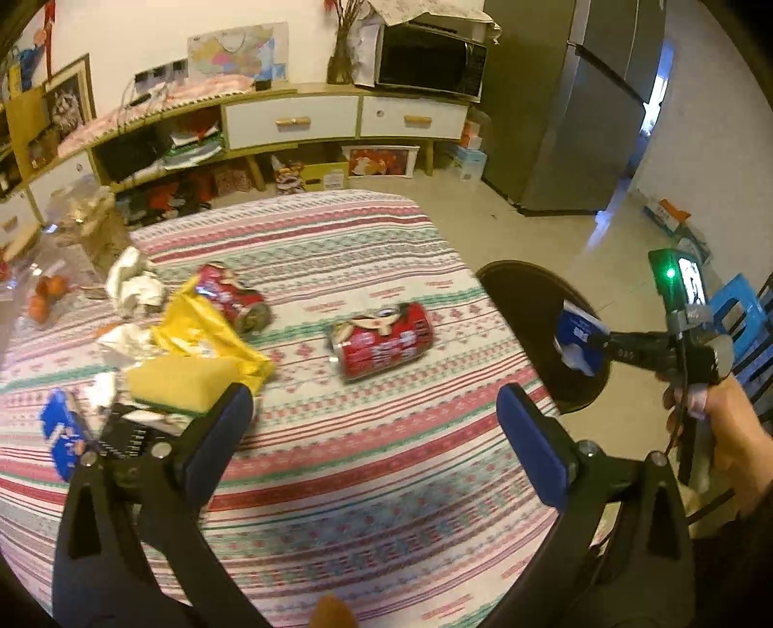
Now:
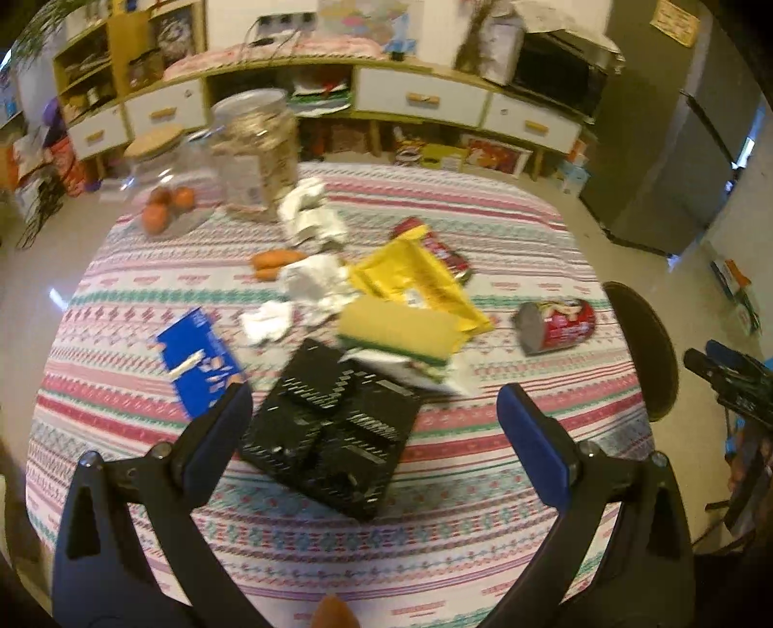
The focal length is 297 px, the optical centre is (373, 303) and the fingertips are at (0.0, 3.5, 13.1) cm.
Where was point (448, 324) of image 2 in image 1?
[205, 375]
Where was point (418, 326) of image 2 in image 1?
[176, 382]
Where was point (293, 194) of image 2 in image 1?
[115, 269]
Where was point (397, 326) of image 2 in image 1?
[162, 385]
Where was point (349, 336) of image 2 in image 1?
[138, 398]
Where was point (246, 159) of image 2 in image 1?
[74, 247]
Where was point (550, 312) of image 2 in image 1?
[348, 332]
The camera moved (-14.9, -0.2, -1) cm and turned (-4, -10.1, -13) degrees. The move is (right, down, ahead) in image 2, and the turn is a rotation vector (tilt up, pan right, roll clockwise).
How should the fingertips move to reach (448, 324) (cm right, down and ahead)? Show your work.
In image 1: (205, 375)
Lens distortion: too large to triangulate
Depth: about 21.5 cm
Right of the camera: about 5.6 cm
Down from the camera: about 1.5 cm
Offset = (right, down, depth) - fingertips = (5.6, 1.5, 21.5) - (0.0, 3.5, 13.1) = (5.6, -2.0, 8.4) cm
Between the fingers? no
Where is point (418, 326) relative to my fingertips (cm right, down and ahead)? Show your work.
In image 1: (176, 382)
Lens distortion: too large to triangulate
Depth: about 20.9 cm
Right of the camera = (x - centre x) * depth / focal length = (418 - 373) * 20.9 / 297 = 3.2 cm
Down from the camera = (y - centre y) * depth / focal length = (326 - 303) * 20.9 / 297 = 1.6 cm
Offset = (right, down, depth) - fingertips = (3.2, 1.6, 20.9) - (0.0, 3.5, 13.1) = (3.2, -1.9, 7.8) cm
Between the fingers? no
